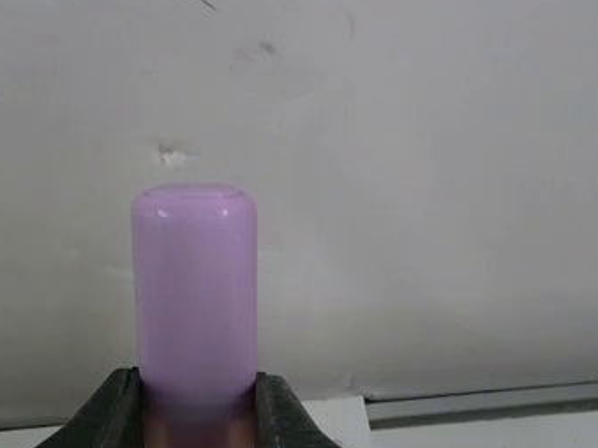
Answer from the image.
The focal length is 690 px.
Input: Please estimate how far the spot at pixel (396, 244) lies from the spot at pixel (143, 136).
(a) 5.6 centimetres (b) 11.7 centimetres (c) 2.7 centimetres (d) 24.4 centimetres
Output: (b) 11.7 centimetres
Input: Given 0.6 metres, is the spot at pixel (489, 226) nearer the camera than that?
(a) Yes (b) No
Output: (a) Yes
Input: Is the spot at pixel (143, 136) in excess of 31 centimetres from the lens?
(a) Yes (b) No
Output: (b) No
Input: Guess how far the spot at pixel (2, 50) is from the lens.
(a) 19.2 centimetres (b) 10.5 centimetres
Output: (a) 19.2 centimetres
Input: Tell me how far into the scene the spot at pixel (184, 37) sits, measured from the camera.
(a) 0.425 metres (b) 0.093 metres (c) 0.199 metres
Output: (c) 0.199 metres
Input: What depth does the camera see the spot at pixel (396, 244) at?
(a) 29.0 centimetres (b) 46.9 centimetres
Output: (a) 29.0 centimetres
